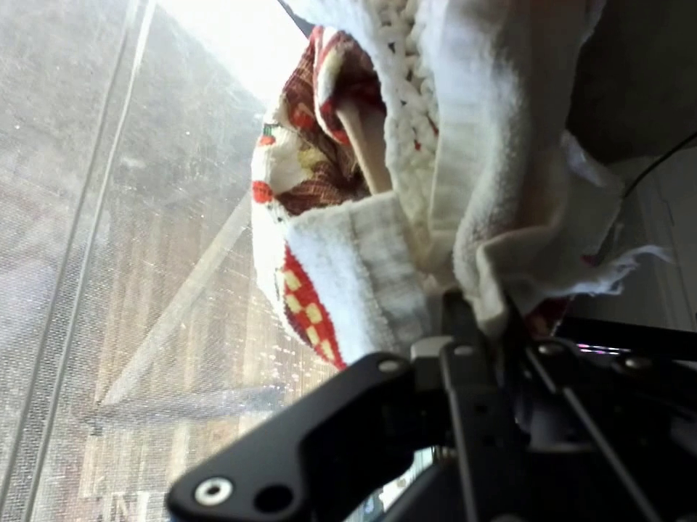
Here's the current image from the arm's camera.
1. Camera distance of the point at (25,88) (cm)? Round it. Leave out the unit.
62
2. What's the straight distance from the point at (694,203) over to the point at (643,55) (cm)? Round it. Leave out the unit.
81
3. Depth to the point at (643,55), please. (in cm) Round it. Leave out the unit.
168
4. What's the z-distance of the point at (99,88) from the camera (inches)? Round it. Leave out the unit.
27
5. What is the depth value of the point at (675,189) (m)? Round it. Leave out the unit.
2.22
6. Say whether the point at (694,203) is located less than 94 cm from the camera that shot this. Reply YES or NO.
NO
